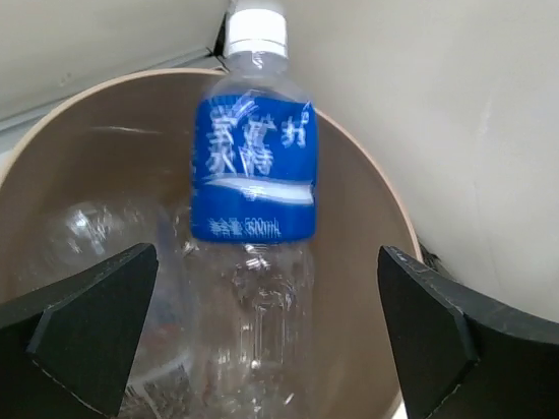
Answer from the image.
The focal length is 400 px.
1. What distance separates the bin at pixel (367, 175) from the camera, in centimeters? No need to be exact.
23 centimeters
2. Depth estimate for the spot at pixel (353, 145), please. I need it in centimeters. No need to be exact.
24 centimeters
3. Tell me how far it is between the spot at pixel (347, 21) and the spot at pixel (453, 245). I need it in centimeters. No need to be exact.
34 centimeters
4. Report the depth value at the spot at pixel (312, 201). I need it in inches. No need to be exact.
8 inches
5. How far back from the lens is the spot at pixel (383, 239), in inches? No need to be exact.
9 inches
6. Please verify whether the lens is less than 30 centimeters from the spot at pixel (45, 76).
No
